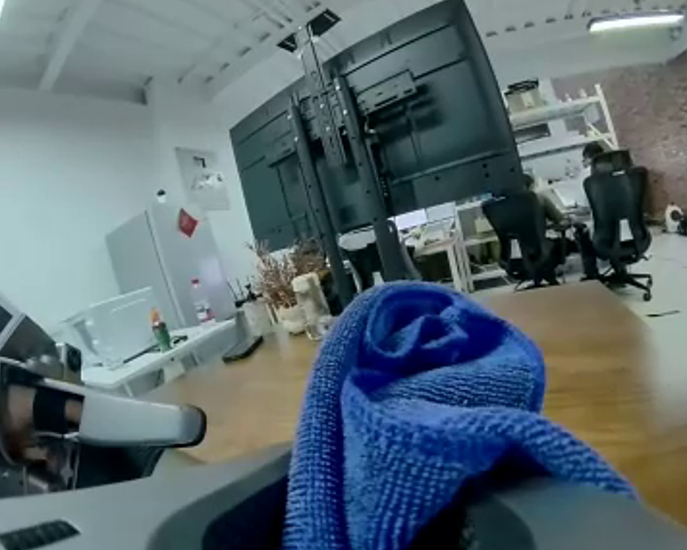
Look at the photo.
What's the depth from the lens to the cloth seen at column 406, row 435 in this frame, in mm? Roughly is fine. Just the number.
72
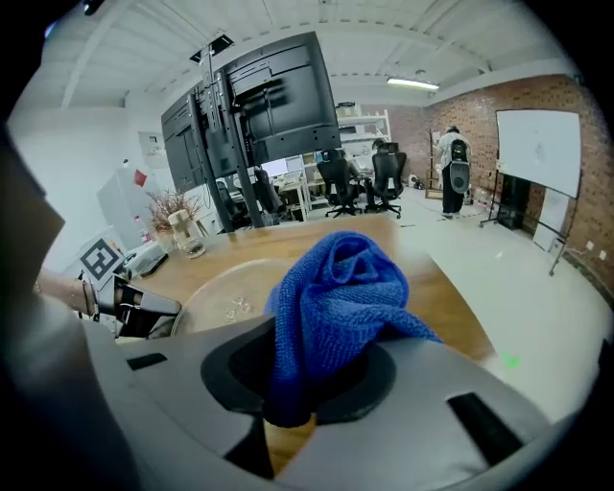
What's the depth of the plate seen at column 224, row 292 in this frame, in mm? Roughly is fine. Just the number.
246
